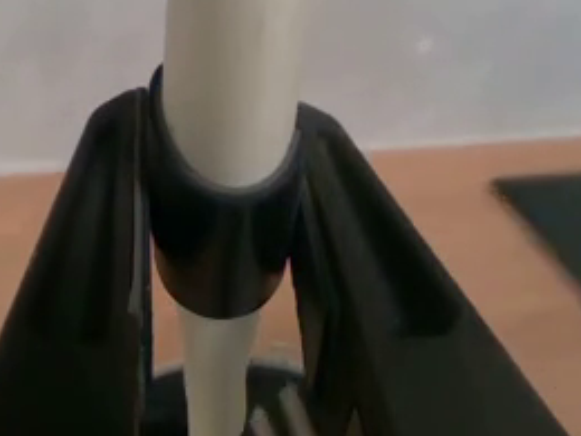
### Which is further into the scene, the surface at (18, 106) or the surface at (401, 92)?
The surface at (401, 92)

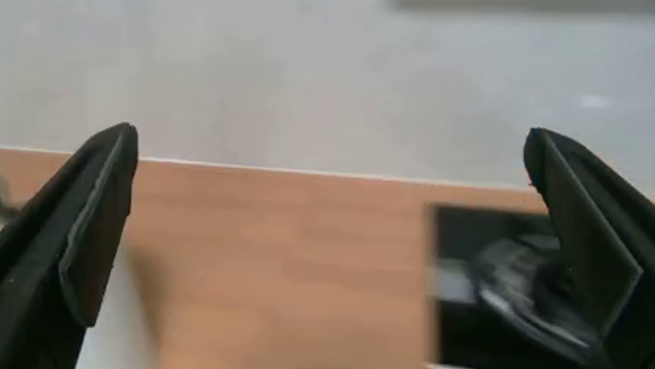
### Which is further into the scene, the hob at (513, 330) or the holder at (122, 344)?
The hob

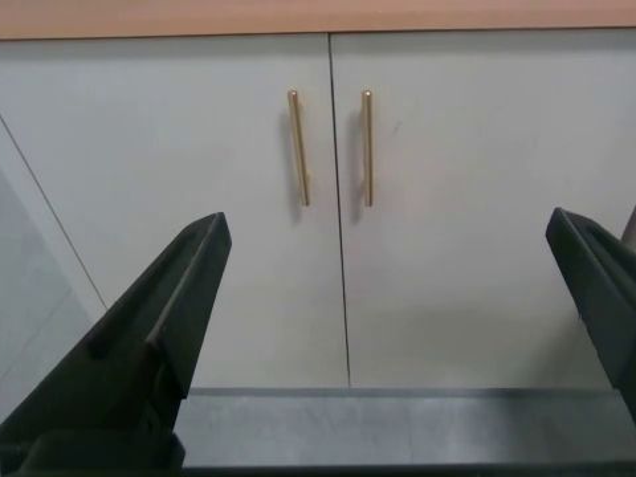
### Which is further into the scene, the surface at (297, 284) or the cabinet doors at (468, 199)?
The surface at (297, 284)

